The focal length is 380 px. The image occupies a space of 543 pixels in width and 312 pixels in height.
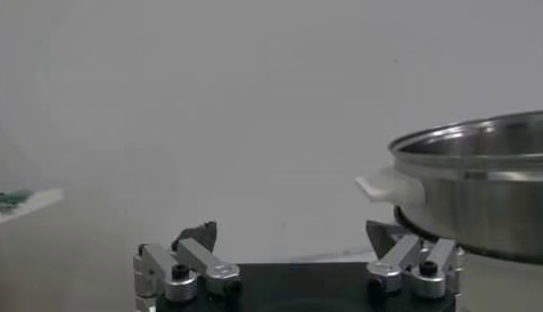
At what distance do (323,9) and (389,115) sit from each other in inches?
8.49

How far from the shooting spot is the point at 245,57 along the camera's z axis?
650 millimetres

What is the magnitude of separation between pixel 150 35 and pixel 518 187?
0.603 m

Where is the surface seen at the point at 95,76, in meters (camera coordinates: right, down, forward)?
(-0.320, -0.143, 0.671)

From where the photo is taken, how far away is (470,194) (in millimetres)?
274

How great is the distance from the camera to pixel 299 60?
0.645 m

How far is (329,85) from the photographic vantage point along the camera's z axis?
0.648m

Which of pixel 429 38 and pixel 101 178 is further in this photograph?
pixel 101 178

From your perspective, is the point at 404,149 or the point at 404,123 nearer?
the point at 404,149

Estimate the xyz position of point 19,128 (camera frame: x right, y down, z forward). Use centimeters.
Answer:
(-46.9, -5.2, 69.2)

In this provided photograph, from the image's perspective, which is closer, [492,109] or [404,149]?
[404,149]

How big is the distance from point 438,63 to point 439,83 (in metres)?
0.035

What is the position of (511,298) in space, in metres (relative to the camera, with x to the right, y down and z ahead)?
(0.176, 0.105, 0.275)

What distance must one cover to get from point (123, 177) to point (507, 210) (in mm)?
616

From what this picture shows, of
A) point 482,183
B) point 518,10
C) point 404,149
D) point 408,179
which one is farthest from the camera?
point 518,10

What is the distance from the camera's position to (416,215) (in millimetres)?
332

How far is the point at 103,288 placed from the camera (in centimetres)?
72.6

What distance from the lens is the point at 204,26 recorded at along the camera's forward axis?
2.123ft

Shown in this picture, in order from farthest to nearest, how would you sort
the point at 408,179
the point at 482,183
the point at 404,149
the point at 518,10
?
the point at 518,10, the point at 404,149, the point at 408,179, the point at 482,183

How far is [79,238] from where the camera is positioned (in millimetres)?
714

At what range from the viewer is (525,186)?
0.246 metres

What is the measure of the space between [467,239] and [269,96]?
17.12 inches
